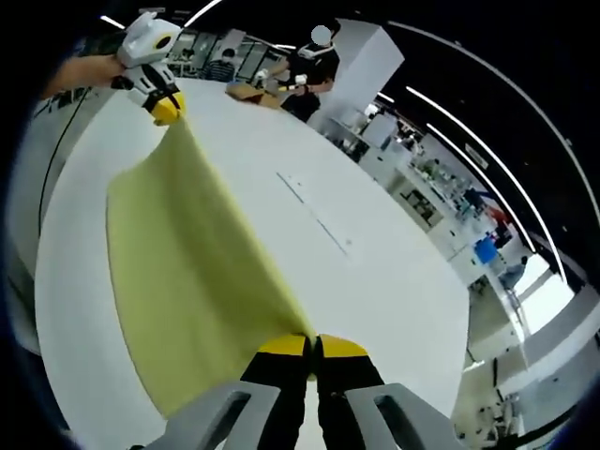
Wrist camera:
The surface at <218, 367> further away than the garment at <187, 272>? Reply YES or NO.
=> NO
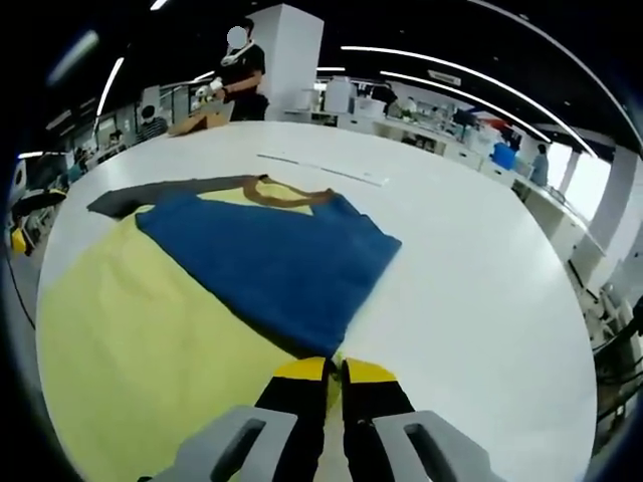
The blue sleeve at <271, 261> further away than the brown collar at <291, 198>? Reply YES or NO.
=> NO
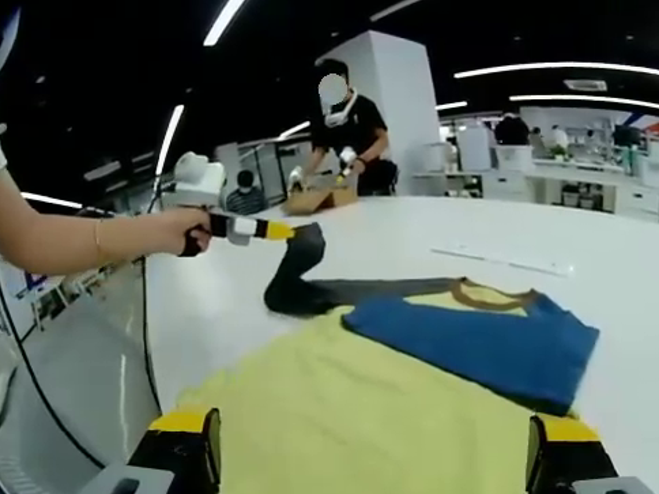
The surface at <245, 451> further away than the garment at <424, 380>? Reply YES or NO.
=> NO
